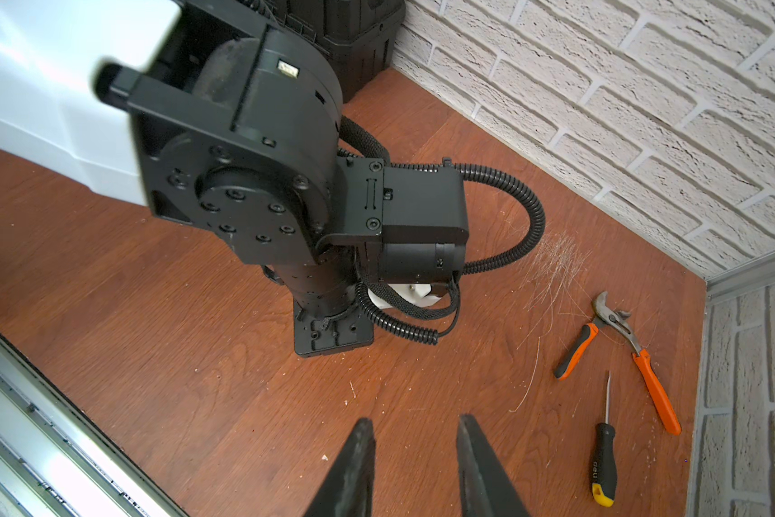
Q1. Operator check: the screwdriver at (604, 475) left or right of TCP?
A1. Right

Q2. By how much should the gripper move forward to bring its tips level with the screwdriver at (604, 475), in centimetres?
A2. Roughly 16.7 centimetres

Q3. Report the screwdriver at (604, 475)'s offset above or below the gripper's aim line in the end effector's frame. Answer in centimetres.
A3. 29.9 centimetres down

